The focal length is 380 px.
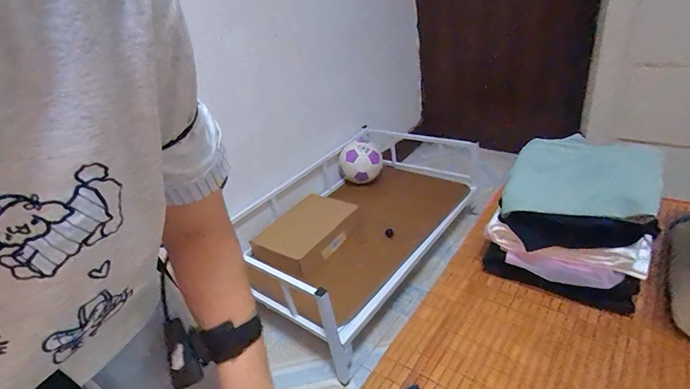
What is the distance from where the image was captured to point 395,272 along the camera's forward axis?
5.114 ft

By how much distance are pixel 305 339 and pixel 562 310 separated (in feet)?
2.58

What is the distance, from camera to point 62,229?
214 mm

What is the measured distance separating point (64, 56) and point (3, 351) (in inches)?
7.21

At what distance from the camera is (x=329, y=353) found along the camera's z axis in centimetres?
116.6

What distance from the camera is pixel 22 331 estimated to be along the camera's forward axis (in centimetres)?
23.1

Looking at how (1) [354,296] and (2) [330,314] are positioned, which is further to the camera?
(1) [354,296]

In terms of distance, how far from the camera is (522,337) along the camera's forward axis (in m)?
0.61

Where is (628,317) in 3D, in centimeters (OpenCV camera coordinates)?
(46.3, 20.0, 61.6)

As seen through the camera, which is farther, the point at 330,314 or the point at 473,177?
the point at 473,177

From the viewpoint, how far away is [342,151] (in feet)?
5.82

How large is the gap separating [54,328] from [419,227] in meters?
1.49

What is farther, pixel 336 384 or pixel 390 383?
pixel 336 384

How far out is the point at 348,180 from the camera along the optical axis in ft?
5.99

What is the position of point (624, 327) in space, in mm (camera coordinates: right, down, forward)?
(445, 212, 601)

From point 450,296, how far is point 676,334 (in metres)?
0.34

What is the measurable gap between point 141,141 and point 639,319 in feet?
2.46

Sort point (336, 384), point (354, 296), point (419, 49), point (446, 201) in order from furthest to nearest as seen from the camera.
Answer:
point (419, 49), point (446, 201), point (354, 296), point (336, 384)

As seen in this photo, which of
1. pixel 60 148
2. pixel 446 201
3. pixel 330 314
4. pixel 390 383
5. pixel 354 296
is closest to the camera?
pixel 60 148

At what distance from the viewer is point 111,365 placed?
14.86 inches

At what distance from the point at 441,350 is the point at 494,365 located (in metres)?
0.08

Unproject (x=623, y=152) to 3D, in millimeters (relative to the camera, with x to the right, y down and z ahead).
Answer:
(523, -79, 710)

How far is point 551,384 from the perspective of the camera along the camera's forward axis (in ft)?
1.77
